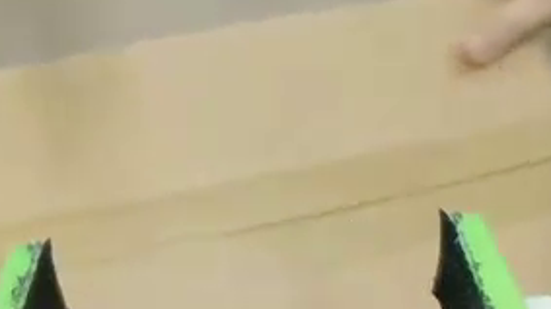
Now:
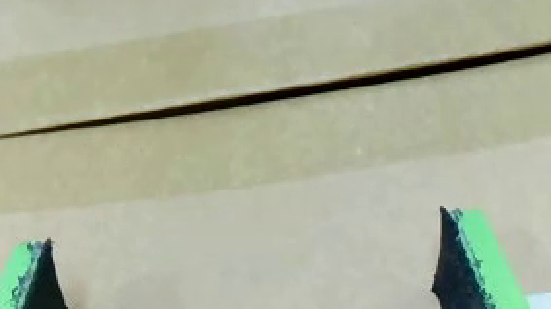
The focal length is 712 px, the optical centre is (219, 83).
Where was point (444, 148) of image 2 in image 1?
[306, 290]
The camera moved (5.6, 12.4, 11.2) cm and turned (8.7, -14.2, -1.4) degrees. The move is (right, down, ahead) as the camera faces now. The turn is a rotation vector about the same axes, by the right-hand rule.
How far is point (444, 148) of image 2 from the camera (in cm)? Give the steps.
Match in image 1: (306, 290)
Lens distortion: too large to triangulate
Depth by eye ≈ 16.1 cm
